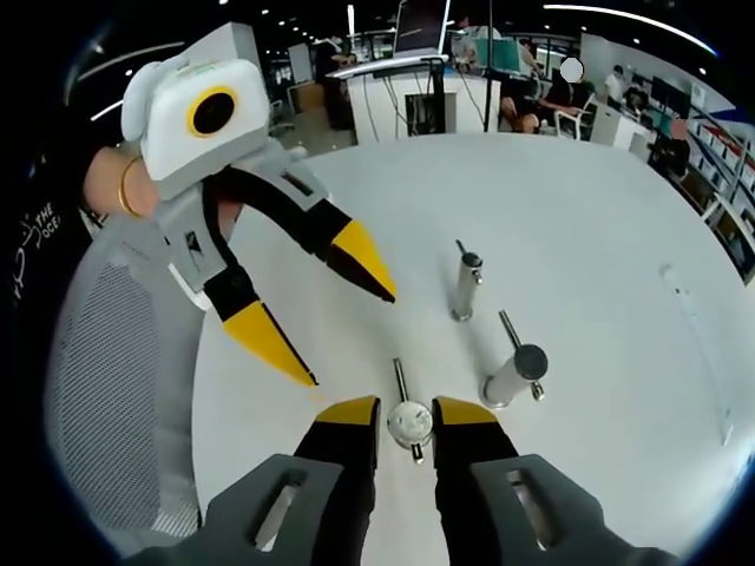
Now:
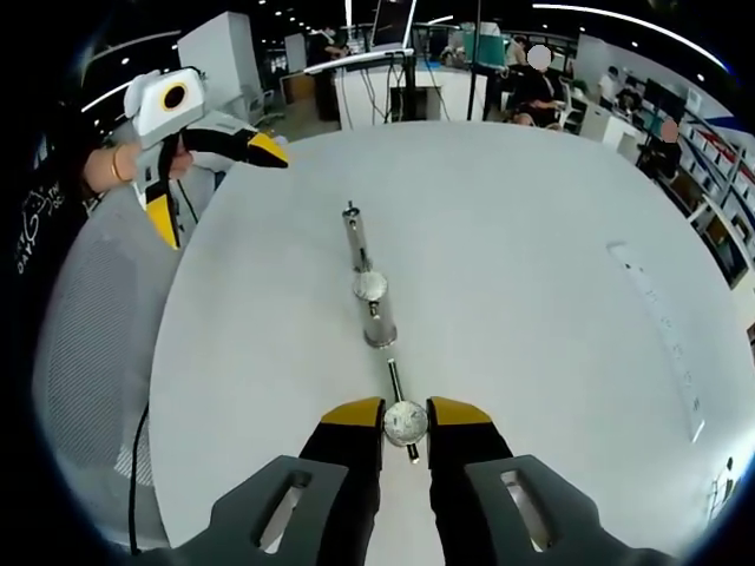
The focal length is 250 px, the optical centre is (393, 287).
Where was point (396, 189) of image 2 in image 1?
[468, 214]
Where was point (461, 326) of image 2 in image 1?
[566, 373]
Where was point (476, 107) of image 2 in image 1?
[492, 114]
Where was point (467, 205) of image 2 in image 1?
[544, 235]
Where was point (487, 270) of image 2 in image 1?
[578, 310]
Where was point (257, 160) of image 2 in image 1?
moved
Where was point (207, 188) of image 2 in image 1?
hidden
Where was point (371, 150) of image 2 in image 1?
[422, 165]
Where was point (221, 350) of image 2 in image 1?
[291, 422]
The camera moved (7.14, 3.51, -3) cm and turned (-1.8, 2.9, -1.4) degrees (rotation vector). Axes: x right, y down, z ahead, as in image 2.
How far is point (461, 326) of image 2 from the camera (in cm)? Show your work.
In image 1: (566, 373)
Lens distortion: too large to triangulate
Depth ≈ 19.1 cm
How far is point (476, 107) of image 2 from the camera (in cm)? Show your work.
In image 1: (492, 114)
Lens distortion: too large to triangulate
Depth ≈ 157.8 cm
